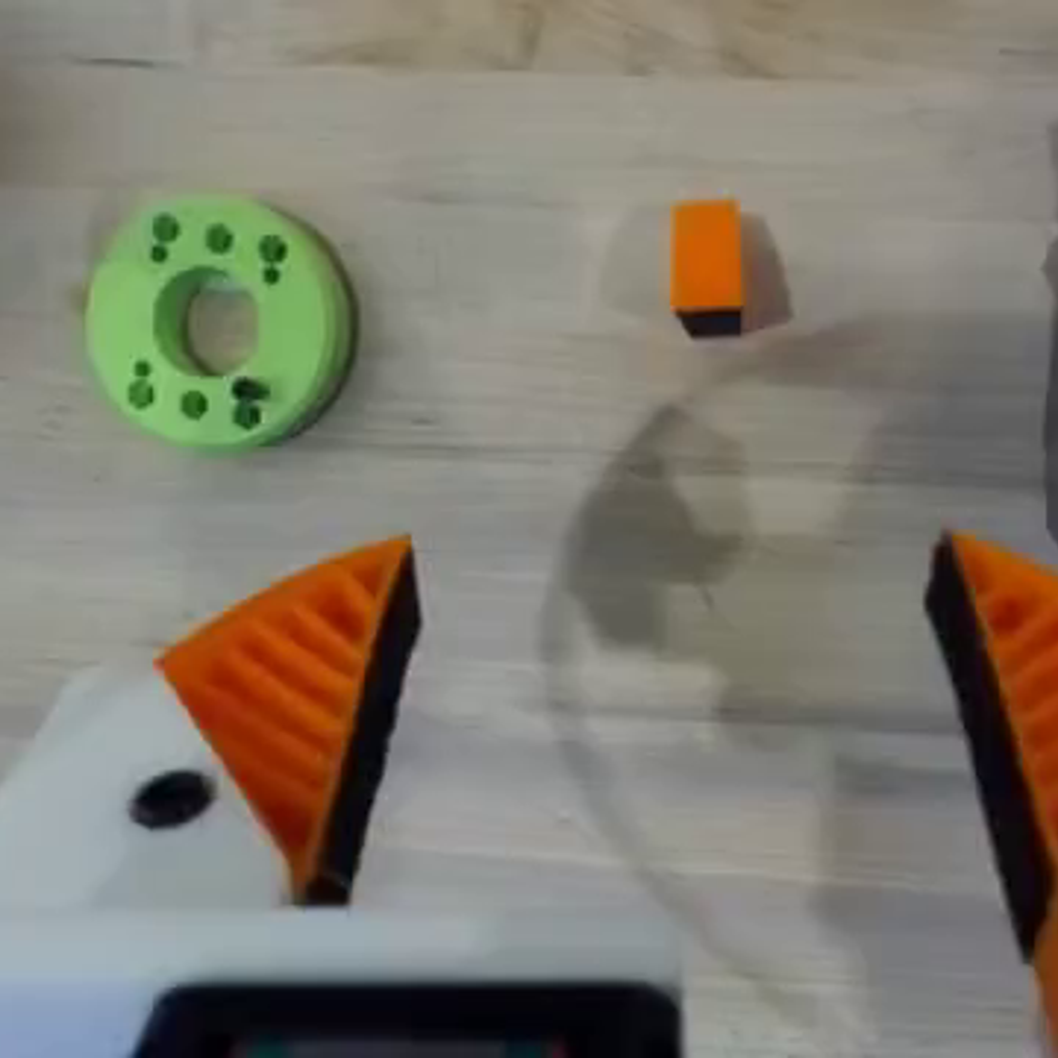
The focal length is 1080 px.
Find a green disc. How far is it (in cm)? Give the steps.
Pixel: (207, 236)
Opposite edges: (86, 324), (354, 324)
Apparent size = 354 − 86 = 268 px
Real size ≈ 9.2 cm
Distance from the camera = focal length × real size ÷ apparent size = 1080 × 9.2 ÷ 268 = 37.1 cm
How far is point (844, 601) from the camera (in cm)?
38.1
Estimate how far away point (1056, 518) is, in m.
0.373
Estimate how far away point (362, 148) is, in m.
0.381
